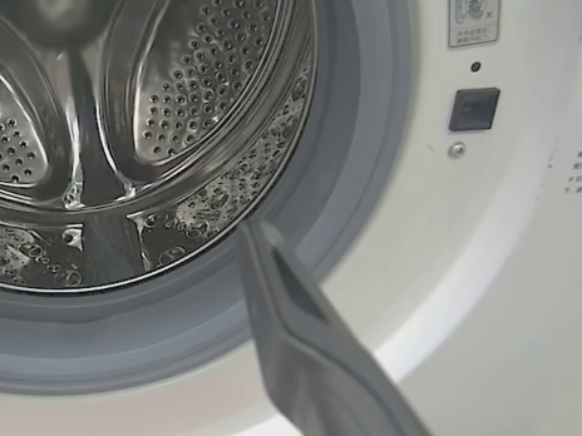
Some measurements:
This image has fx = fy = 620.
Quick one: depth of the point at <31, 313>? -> Around 32.7 centimetres.
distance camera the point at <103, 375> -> It's about 30.4 centimetres away.
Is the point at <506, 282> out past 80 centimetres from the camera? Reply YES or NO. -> NO.
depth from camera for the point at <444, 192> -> It's 31.1 centimetres away.
